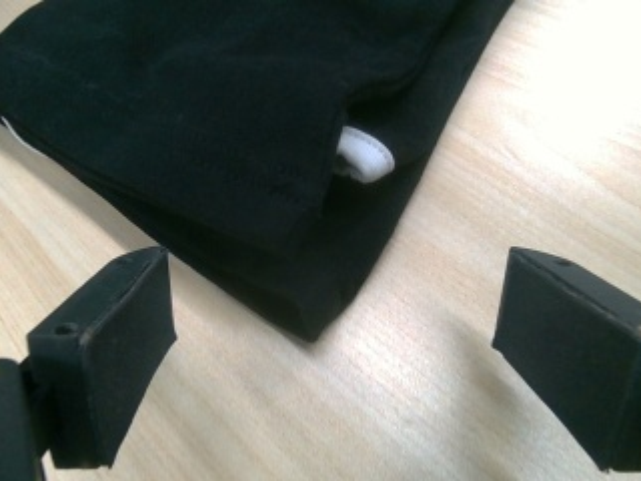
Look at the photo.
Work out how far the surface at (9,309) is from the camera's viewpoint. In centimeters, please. Its depth is about 12.8 centimeters.
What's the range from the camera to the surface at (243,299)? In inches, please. I'd estimate 4.9 inches.
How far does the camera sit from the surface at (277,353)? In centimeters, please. That's 11.8 centimeters.
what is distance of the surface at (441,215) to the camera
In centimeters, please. About 13.9 centimeters.
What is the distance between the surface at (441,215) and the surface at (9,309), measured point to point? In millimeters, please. I get 138 millimeters.
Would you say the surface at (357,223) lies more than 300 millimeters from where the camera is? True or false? false
